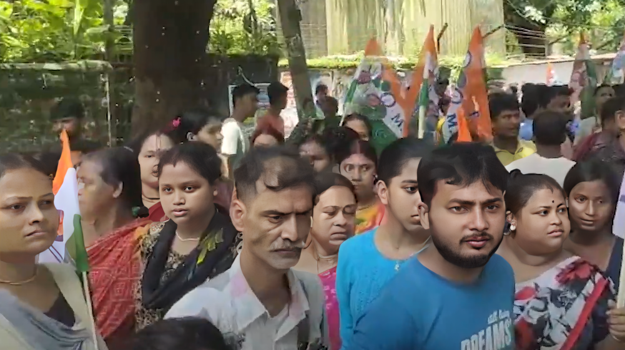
<question>distance from the floral print top at (168, 271) to the woman wearing gold earring at (112, 237)?</question>
<answer>About 0.19 m, straight-line.</answer>
